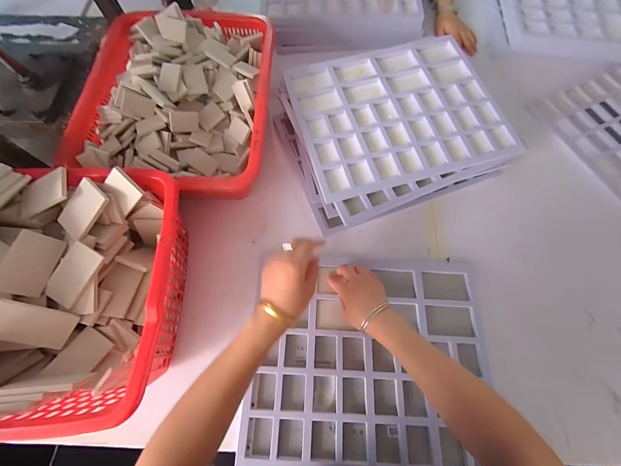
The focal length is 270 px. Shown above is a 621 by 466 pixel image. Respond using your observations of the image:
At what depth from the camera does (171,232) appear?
399 mm

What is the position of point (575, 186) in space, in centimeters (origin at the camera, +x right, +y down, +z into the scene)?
(65.5, -11.4, 66.1)

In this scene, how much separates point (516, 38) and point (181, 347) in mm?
1041

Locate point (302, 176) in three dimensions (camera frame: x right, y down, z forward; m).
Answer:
(-0.018, -0.128, 0.603)

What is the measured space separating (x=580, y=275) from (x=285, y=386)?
789 mm

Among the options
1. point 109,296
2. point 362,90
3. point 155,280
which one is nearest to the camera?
point 155,280

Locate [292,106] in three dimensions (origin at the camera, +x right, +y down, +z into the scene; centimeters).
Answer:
(-4.0, -27.9, 59.0)

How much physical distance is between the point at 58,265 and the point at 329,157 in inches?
19.25

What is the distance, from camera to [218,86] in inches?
21.76

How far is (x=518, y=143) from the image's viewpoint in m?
0.54

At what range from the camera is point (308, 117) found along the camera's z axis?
571 mm

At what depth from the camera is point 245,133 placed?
553mm

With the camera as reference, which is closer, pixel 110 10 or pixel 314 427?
pixel 314 427

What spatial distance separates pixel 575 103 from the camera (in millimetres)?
675

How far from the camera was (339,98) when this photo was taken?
1.920ft

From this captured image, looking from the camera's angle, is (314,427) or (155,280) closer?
(155,280)

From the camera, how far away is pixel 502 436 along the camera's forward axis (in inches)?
11.54

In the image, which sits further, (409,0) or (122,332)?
(409,0)

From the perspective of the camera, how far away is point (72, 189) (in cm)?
42.2

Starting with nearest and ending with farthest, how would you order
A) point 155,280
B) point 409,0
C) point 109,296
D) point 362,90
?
point 155,280
point 109,296
point 362,90
point 409,0

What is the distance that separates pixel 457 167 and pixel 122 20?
0.77 meters

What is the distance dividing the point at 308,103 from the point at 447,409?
592 mm

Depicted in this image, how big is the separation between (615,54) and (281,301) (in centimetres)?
100.5
